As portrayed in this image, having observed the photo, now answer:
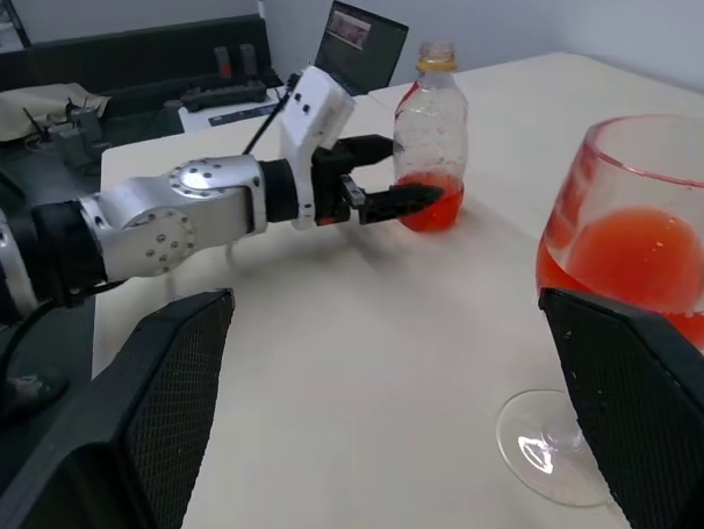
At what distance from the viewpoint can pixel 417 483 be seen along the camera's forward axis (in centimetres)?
24.7

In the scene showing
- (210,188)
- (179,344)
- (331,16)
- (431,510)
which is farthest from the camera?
(331,16)

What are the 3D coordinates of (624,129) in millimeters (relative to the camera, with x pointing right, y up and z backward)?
(100, 50, -168)

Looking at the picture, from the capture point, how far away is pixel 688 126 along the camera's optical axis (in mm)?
163

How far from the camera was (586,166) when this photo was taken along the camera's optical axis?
0.531 ft

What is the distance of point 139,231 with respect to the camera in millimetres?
293

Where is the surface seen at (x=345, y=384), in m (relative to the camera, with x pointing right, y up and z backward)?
(-0.004, -0.077, -0.297)

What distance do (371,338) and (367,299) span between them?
1.61 inches

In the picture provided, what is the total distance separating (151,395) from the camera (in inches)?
2.47

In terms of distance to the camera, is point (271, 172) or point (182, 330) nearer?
point (182, 330)

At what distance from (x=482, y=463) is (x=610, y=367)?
20.0cm

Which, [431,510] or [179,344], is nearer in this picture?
[179,344]

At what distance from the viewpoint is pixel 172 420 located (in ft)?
0.23

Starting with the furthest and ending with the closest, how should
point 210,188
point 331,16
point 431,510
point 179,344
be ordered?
point 331,16
point 210,188
point 431,510
point 179,344

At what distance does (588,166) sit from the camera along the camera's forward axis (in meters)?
0.16

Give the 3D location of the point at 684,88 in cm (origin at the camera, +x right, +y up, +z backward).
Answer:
(48.3, 25.5, -66.5)

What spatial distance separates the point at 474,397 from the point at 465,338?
48mm

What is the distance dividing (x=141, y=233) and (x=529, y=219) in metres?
0.33

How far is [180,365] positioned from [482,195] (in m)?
0.43

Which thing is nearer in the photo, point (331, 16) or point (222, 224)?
point (222, 224)

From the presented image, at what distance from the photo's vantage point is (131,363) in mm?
67

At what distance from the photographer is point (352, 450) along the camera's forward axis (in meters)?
0.26

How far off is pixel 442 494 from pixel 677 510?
19.8 cm
